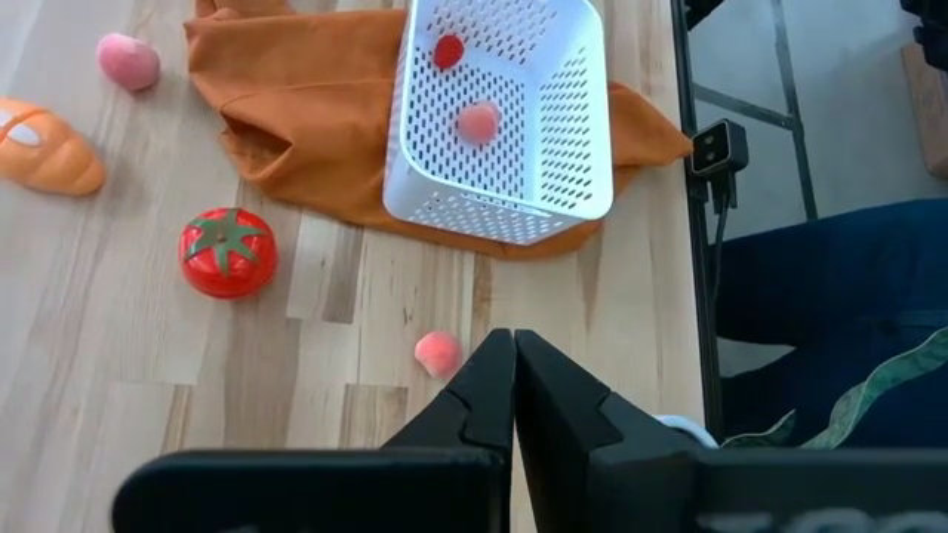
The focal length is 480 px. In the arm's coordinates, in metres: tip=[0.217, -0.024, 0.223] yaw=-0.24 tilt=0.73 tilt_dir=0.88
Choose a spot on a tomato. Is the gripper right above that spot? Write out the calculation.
Tomato: at (228, 256)
Spot straight below the gripper: (363, 395)
Offset right in the image ≈ -0.088 m
Offset up in the image ≈ 0.072 m
Image right, in the arm's axes = (cos(yaw), sin(yaw)) = (cos(-0.24), sin(-0.24)) = (0.971, -0.238)
Image up, in the arm's axes = (-sin(yaw), cos(yaw)) = (0.238, 0.971)
Move = offset right × image right + offset up × image up = -0.088 × (0.971, -0.238) + 0.072 × (0.238, 0.971) = (-0.068, 0.091) m
New position = tip + move = (0.217, -0.024) + (-0.068, 0.091) = (0.149, 0.067) m
Distance to move = √((-0.068)² + 0.091²) = 0.114 m
Lined up (within 0.02 m)? 0.114 ≥ 0.02, so no
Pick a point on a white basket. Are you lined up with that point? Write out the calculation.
White basket: at (525, 61)
Spot straight below the gripper: (363, 395)
Offset right in the image ≈ 0.119 m
Offset up in the image ≈ 0.292 m
Image right, in the arm's axes = (cos(yaw), sin(yaw)) = (cos(-0.24), sin(-0.24)) = (0.971, -0.238)
Image up, in the arm's axes = (-sin(yaw), cos(yaw)) = (0.238, 0.971)
Move = offset right × image right + offset up × image up = 0.119 × (0.971, -0.238) + 0.292 × (0.238, 0.971) = (0.185, 0.255) m
New position = tip + move = (0.217, -0.024) + (0.185, 0.255) = (0.402, 0.231) m
Distance to move = √(0.185² + 0.255²) = 0.315 m
Lined up (within 0.02 m)? 0.315 ≥ 0.02, so no
